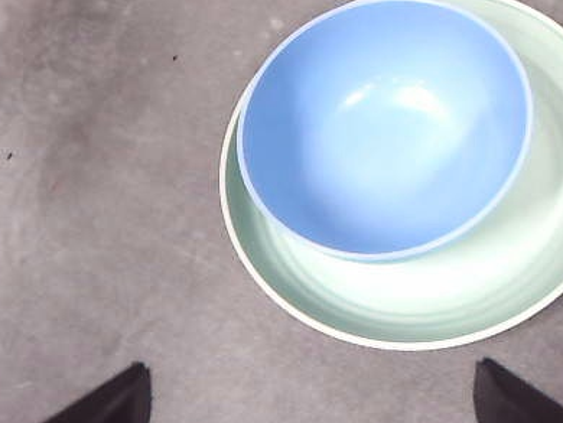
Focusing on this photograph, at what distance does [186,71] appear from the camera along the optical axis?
16.44 inches

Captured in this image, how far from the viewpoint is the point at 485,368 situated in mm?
115

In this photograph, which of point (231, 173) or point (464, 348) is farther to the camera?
point (231, 173)

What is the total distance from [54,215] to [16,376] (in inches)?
3.77

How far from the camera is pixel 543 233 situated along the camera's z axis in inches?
12.44

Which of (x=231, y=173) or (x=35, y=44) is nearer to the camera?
(x=231, y=173)

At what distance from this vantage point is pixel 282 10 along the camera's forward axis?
41.7cm

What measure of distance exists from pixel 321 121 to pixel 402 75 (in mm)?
53

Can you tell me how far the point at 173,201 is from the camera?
385mm

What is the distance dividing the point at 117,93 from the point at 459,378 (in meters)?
0.273

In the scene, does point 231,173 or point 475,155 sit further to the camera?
point 231,173

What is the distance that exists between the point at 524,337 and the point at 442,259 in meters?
0.054

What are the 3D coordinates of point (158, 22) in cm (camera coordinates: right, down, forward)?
(-8.1, -12.5, 43.9)

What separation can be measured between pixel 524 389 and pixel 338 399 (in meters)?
0.221

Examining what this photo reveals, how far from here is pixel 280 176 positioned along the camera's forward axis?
0.340m

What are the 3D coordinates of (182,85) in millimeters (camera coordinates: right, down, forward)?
(-62, -79, 414)

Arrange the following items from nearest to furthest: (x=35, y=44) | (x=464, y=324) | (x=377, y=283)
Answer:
(x=464, y=324), (x=377, y=283), (x=35, y=44)

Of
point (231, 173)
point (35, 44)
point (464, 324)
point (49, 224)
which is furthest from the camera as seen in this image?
point (35, 44)

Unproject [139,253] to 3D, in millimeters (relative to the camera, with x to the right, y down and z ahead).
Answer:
(-81, 24, 378)

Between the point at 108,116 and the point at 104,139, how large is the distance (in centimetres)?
1.7

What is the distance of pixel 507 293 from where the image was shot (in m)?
0.306

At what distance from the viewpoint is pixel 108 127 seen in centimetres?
41.7

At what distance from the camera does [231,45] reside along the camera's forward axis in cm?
41.7
